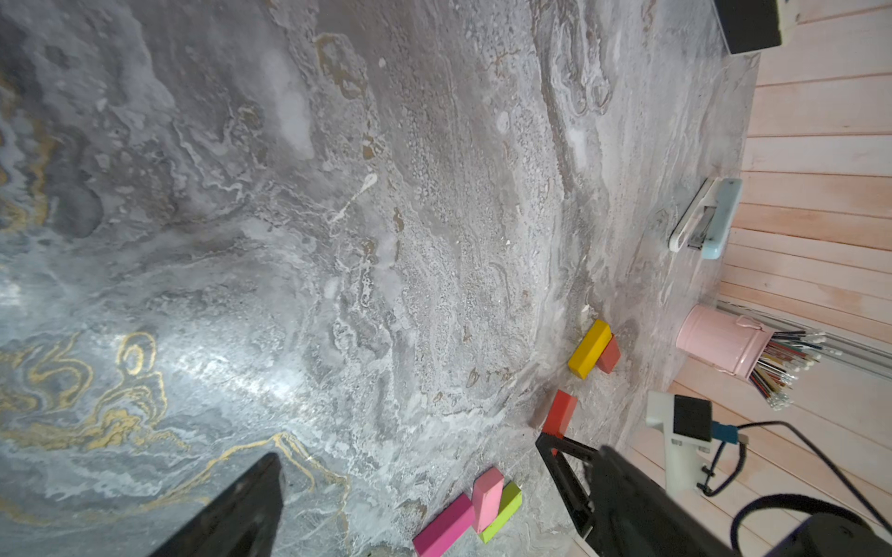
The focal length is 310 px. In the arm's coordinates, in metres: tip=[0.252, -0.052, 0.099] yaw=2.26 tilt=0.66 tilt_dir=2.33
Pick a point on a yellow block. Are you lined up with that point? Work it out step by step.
Yellow block: at (596, 341)
Going straight down, the gripper lands at: (333, 333)
Gap right in the picture ≈ 0.265 m
Gap up in the picture ≈ -0.104 m
Picture right, in the arm's axes = (cos(yaw), sin(yaw)) = (cos(2.26), sin(2.26)) = (-0.636, 0.772)
Picture up, in the arm's axes = (-sin(yaw), cos(yaw)) = (-0.772, -0.636)
Move = gap right × picture right + gap up × picture up = 0.265 × (-0.636, 0.772) + (-0.104) × (-0.772, -0.636) = (-0.088, 0.271) m
Target = tip + move = (0.252, -0.052) + (-0.088, 0.271) = (0.164, 0.219) m
Length of the move = √((-0.088)² + 0.271²) = 0.285 m
Lined up (within 0.02 m)? 0.285 ≥ 0.02, so no
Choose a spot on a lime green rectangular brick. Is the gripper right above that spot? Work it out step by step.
Lime green rectangular brick: at (512, 497)
Going straight down, the gripper lands at: (333, 333)
Gap right in the picture ≈ 0.160 m
Gap up in the picture ≈ -0.255 m
Picture right, in the arm's axes = (cos(yaw), sin(yaw)) = (cos(2.26), sin(2.26)) = (-0.636, 0.772)
Picture up, in the arm's axes = (-sin(yaw), cos(yaw)) = (-0.772, -0.636)
Move = gap right × picture right + gap up × picture up = 0.160 × (-0.636, 0.772) + (-0.255) × (-0.772, -0.636) = (0.095, 0.286) m
Target = tip + move = (0.252, -0.052) + (0.095, 0.286) = (0.347, 0.234) m
Length of the move = √(0.095² + 0.286²) = 0.301 m
Lined up (within 0.02 m)? 0.301 ≥ 0.02, so no
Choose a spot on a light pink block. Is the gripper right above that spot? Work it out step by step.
Light pink block: at (488, 486)
Going straight down, the gripper lands at: (333, 333)
Gap right in the picture ≈ 0.118 m
Gap up in the picture ≈ -0.201 m
Picture right, in the arm's axes = (cos(yaw), sin(yaw)) = (cos(2.26), sin(2.26)) = (-0.636, 0.772)
Picture up, in the arm's axes = (-sin(yaw), cos(yaw)) = (-0.772, -0.636)
Move = gap right × picture right + gap up × picture up = 0.118 × (-0.636, 0.772) + (-0.201) × (-0.772, -0.636) = (0.080, 0.219) m
Target = tip + move = (0.252, -0.052) + (0.080, 0.219) = (0.332, 0.167) m
Length of the move = √(0.080² + 0.219²) = 0.233 m
Lined up (within 0.02 m)? 0.233 ≥ 0.02, so no
